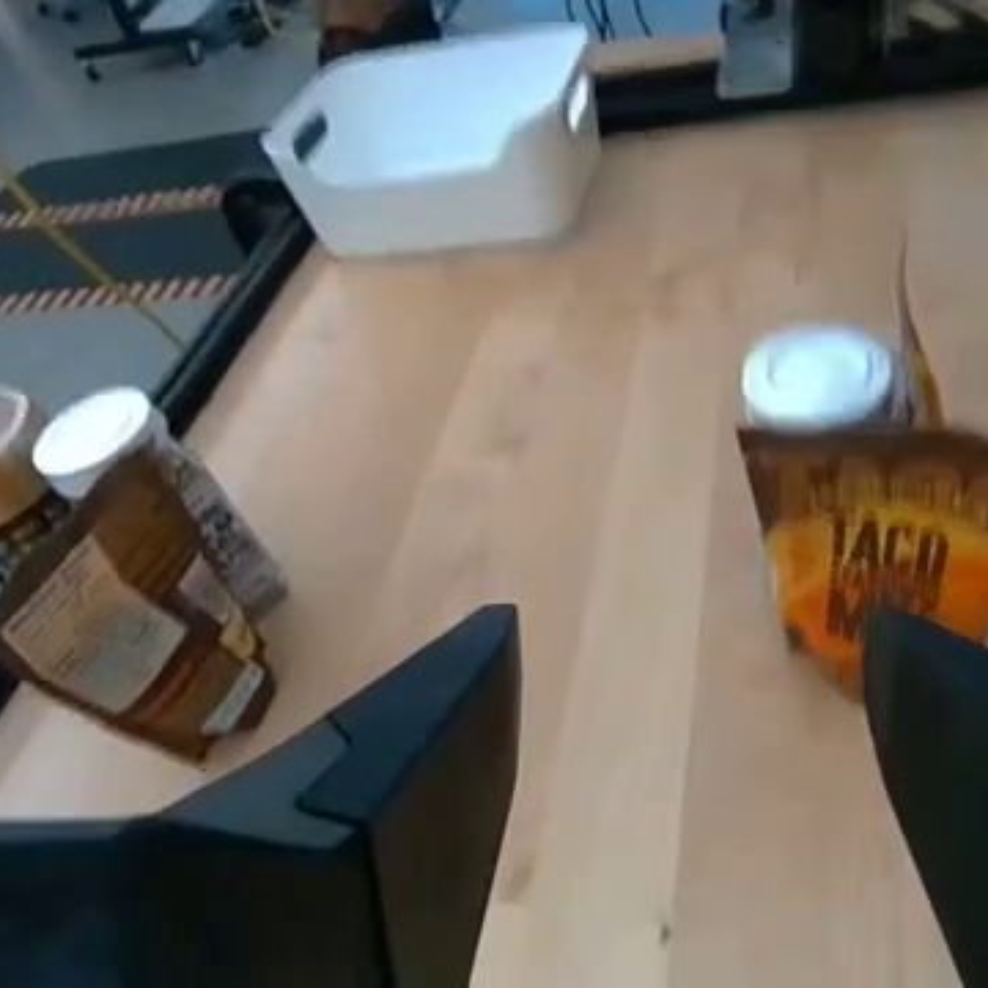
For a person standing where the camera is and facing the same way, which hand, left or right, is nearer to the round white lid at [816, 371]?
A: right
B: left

A: right

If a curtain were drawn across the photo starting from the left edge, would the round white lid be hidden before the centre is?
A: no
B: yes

A: no

